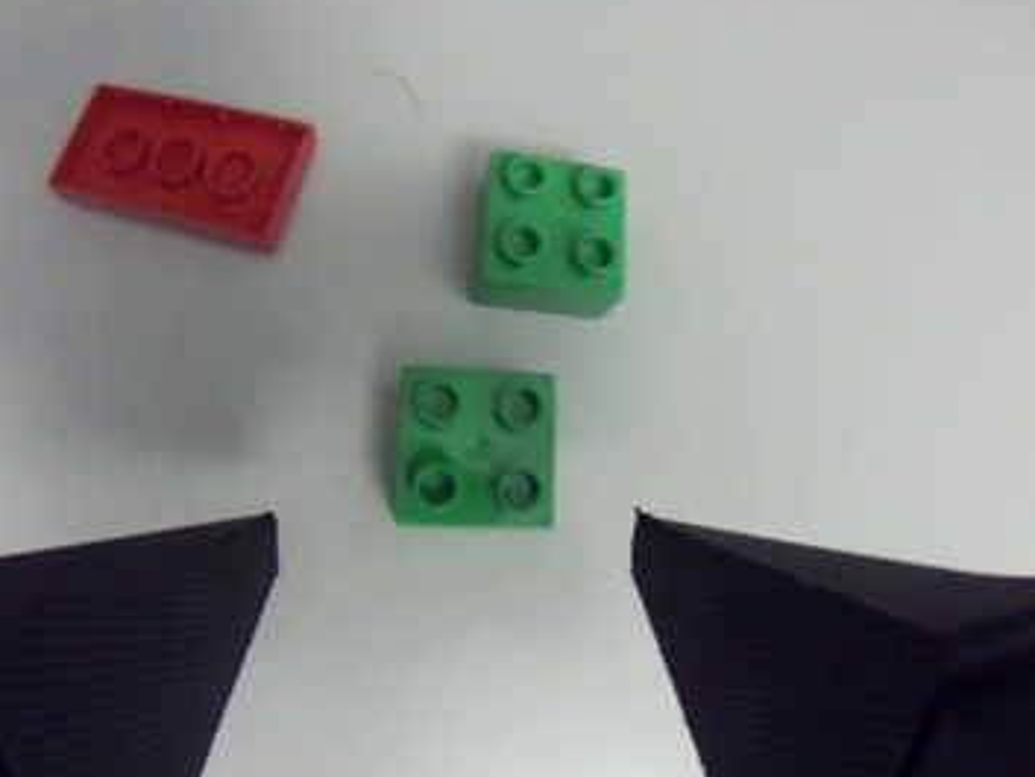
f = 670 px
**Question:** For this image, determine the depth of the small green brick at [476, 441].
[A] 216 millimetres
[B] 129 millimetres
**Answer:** [B] 129 millimetres

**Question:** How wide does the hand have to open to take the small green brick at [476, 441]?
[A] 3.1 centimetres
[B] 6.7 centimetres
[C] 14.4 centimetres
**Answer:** [A] 3.1 centimetres

